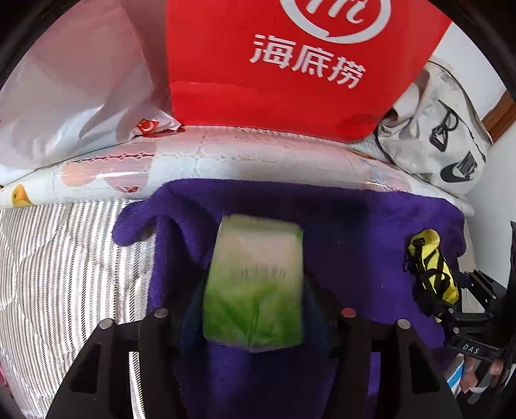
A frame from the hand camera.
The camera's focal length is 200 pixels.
<question>What's the 3D distance the purple towel located at <357, 236> to the green snack packet located at <251, 303>?
(A) 5.7 cm
(B) 2.8 cm
(C) 11.5 cm
(D) 1.4 cm</question>
<answer>(C) 11.5 cm</answer>
<question>For my lab report, what is the width of the green snack packet?
(A) 2.5 cm
(B) 10.7 cm
(C) 5.1 cm
(D) 1.2 cm</question>
<answer>(C) 5.1 cm</answer>
<question>Which is the far one, the purple towel or the green snack packet?
(A) the purple towel
(B) the green snack packet</question>
<answer>(A) the purple towel</answer>
